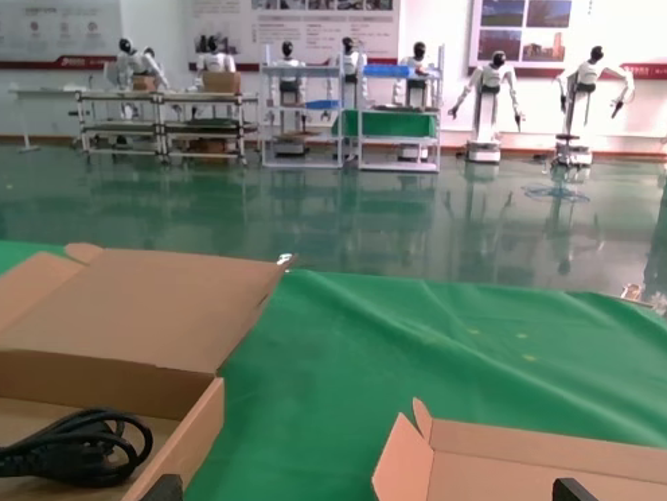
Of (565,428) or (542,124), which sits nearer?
(565,428)

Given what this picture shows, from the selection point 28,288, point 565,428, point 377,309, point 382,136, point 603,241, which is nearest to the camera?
point 565,428

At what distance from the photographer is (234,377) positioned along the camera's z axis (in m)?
0.558

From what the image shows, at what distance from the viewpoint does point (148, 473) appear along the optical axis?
0.345m

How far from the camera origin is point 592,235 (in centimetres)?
308.7

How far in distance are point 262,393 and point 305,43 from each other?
15.024 ft

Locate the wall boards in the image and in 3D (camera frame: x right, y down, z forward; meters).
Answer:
[291, 0], at (-0.359, -2.132, 4.597)

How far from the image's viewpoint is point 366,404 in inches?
20.28

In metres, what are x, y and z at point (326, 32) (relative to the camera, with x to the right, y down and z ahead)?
(-0.061, -1.874, 4.627)

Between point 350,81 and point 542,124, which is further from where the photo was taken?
point 542,124

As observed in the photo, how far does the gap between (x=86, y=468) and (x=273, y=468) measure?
141 mm

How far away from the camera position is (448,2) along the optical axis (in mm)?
4444

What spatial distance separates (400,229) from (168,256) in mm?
2459

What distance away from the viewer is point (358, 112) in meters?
4.010

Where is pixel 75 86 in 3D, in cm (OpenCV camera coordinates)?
(-227.9, -144.6, 477.8)

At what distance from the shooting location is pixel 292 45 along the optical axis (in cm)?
469.1

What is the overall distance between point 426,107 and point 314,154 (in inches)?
39.28

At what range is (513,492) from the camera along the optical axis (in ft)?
1.284
